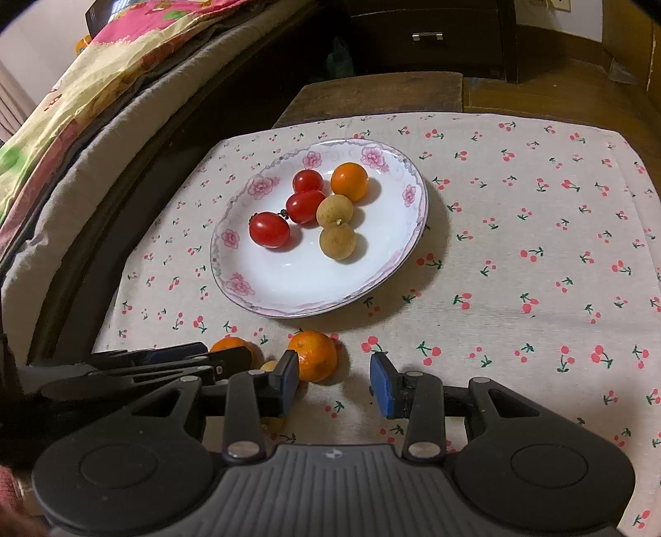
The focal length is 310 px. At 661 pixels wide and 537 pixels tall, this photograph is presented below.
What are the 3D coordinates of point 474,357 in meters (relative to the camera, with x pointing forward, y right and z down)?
(0.177, 0.089, 0.044)

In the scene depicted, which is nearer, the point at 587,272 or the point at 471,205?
the point at 587,272

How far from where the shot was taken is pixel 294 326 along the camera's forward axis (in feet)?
0.754

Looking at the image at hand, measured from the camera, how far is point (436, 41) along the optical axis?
66.4 centimetres

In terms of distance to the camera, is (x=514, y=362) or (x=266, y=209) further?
(x=266, y=209)

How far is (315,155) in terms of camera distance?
11.20 inches

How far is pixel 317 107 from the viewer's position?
409 millimetres

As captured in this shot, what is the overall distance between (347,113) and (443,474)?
0.424 metres

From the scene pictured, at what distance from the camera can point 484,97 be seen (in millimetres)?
686

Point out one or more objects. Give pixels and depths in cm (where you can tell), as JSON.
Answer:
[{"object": "white floral plate", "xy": [256, 288], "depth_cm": 23.8}, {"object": "cherry-print cloth", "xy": [537, 248], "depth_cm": 19.2}, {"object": "small yellowish fruit", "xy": [269, 365]}]

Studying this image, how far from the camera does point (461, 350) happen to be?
0.182 m

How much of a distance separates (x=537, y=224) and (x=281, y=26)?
717mm

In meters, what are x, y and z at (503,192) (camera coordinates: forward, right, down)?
(0.224, 0.145, -0.080)

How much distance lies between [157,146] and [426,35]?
81.6 cm

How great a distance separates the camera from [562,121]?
0.568m

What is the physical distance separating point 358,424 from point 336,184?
0.609ft

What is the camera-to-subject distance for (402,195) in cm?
23.5

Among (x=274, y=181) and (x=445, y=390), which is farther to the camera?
(x=274, y=181)
